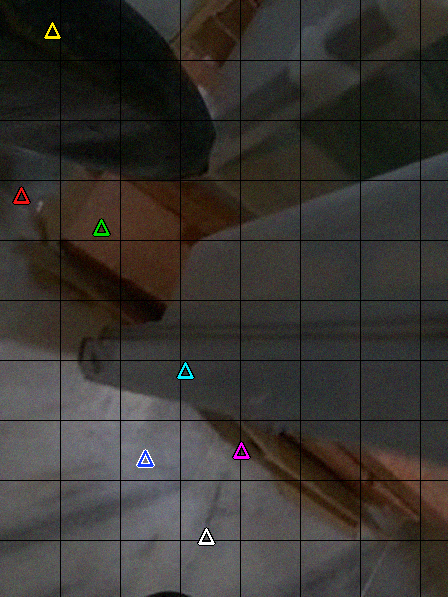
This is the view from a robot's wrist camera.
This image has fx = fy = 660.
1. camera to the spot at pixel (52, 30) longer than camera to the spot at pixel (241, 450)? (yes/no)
no
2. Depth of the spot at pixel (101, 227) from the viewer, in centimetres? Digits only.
69
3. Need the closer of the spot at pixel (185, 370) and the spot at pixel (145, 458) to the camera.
spot at pixel (185, 370)
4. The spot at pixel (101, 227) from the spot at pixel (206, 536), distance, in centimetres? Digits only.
40
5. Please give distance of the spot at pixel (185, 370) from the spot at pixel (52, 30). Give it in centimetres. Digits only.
33
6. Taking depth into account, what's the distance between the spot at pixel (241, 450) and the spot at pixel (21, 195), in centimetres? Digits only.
40
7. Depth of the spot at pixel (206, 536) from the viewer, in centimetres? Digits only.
80
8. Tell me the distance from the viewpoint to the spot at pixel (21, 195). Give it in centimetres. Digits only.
73
